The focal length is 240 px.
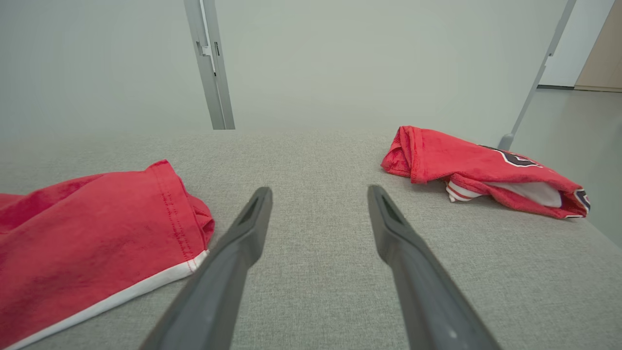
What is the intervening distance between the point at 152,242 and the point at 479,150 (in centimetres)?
38.0

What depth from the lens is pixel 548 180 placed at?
0.261 m

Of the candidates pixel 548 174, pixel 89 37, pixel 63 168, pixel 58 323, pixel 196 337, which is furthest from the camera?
pixel 89 37

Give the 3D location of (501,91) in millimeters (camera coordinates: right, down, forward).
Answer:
(591, -255, 727)

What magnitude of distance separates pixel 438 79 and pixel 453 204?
0.572m

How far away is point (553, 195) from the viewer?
27.2cm

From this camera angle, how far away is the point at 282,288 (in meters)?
0.198

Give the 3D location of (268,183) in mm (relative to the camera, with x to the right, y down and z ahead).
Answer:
(-53, 12, 307)

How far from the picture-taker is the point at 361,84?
28.37 inches

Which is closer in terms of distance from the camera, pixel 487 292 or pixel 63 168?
pixel 487 292

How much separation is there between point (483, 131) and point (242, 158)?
824 millimetres

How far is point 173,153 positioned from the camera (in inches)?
14.64

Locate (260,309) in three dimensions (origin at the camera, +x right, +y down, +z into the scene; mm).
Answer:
(-38, 105, 184)

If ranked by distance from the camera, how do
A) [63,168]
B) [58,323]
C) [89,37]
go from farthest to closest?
1. [89,37]
2. [63,168]
3. [58,323]

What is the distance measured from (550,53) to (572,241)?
0.724 meters

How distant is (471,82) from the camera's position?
2.349ft

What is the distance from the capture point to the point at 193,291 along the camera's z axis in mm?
61

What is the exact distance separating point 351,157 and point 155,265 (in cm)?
27.8

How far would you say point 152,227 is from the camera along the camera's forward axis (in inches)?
7.77

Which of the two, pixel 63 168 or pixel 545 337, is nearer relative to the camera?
pixel 545 337

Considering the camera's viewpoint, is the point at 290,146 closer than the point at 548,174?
No

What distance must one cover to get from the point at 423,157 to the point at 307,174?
15.4cm

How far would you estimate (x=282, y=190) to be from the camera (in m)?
0.294
